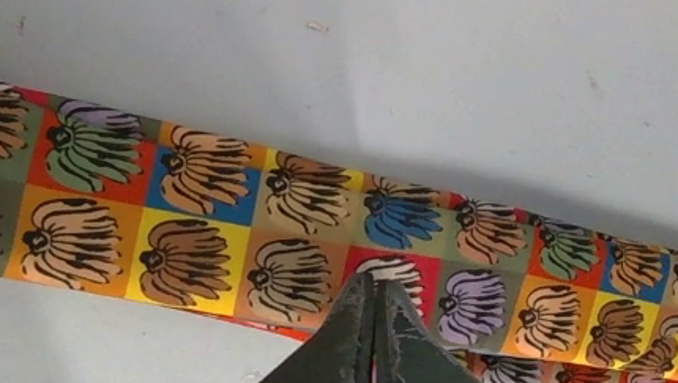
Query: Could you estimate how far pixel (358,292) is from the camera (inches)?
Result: About 5.1 inches from the camera.
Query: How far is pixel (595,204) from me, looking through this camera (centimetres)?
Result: Around 17.5 centimetres.
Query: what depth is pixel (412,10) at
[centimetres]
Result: About 15.4 centimetres.
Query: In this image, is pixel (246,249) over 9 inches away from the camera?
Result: no
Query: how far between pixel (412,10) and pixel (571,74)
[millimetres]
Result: I'd say 45 millimetres.
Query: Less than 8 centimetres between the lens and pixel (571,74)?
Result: no
